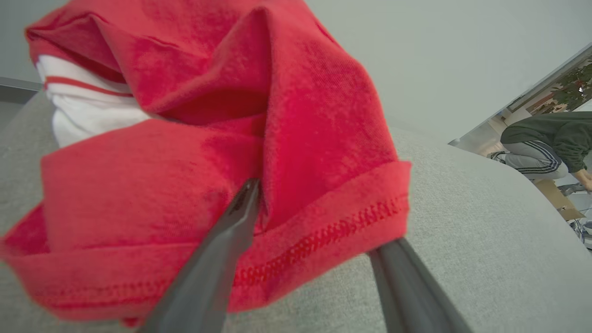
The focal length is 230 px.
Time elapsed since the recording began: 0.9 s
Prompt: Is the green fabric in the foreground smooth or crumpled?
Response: It is crumpled, but red rather than green.

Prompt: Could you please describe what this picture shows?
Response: A crumpled red garment with a white section lies on a grey surface in front of the dark fingers of a gripper, while a person is partly visible in the background at the right.

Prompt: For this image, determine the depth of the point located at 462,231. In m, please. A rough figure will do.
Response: 0.23

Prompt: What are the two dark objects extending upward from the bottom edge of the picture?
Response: The fingers of a gripper.

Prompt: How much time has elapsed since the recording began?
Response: 0.9 s

